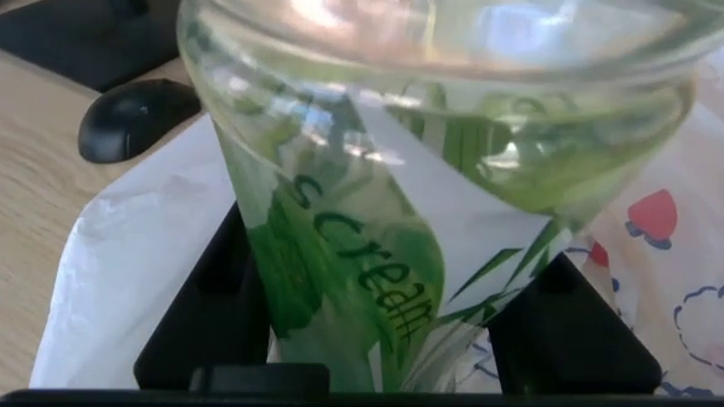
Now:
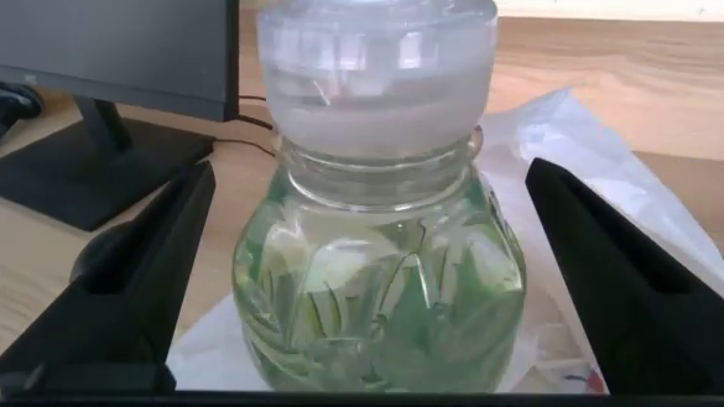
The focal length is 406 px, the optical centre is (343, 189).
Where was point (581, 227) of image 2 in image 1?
on the gripper
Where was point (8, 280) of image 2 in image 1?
[13, 133]
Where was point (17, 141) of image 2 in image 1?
[22, 0]
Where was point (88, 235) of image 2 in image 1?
[97, 95]
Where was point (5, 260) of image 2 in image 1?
[10, 114]
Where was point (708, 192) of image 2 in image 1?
out of view
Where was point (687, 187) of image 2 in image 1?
out of view
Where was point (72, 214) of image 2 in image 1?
[82, 73]
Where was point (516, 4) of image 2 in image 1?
out of view
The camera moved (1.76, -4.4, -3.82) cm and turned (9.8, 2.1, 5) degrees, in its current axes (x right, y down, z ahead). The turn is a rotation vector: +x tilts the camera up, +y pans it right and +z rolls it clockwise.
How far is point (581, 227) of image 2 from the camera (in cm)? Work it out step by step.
Match in image 1: it moves with the camera, so can't triangulate
Depth ≈ 7.1 cm
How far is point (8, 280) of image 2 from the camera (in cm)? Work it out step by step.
Match in image 1: (13, 133)
Lens distortion: small
With the camera's turn undone = (13, 133) rotated by (-9.8, -2.1, -5) degrees = (-12, 232)
Parallax in y = 232 - 280 = -48 px
Pixels from centre = 232 - 189 = 43 px
Depth = (focal length · move down - pixels from centre · move ahead) / parallax = (406 · (-4.4) - 43 · (-3.82)) / (-48) = (-1786.4 - (-164.26)) / (-48) = -1622.14 / (-48) = 33.8 cm
